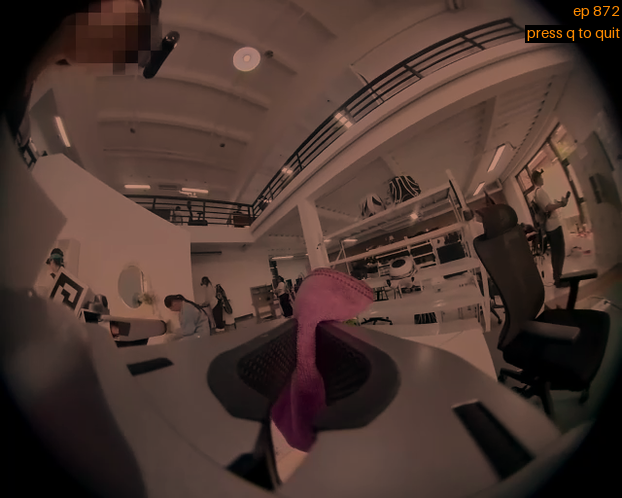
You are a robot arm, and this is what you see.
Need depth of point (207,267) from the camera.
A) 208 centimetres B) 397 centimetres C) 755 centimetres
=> B
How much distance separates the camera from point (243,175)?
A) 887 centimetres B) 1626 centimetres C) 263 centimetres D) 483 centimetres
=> D
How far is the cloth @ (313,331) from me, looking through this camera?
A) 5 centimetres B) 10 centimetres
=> B
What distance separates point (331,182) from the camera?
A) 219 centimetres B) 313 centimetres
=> A
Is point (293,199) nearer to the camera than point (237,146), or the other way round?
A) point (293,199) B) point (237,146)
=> A
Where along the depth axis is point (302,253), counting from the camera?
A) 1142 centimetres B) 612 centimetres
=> B
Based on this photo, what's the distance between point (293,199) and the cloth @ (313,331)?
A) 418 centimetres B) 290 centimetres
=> B
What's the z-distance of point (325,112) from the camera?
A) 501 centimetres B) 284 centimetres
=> B
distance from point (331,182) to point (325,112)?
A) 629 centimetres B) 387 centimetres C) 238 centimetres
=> C
